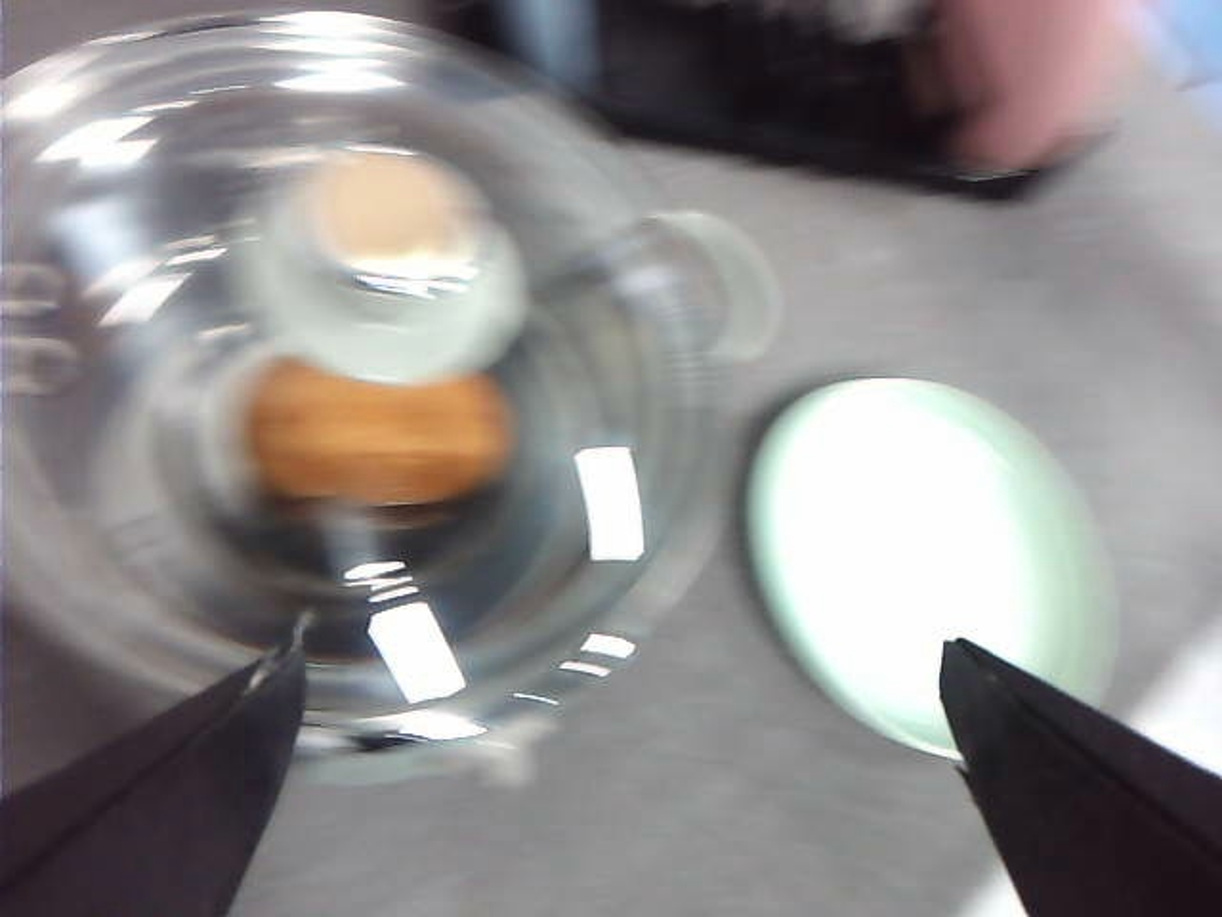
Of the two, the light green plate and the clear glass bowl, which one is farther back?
the light green plate
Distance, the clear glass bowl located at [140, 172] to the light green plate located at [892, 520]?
386 mm
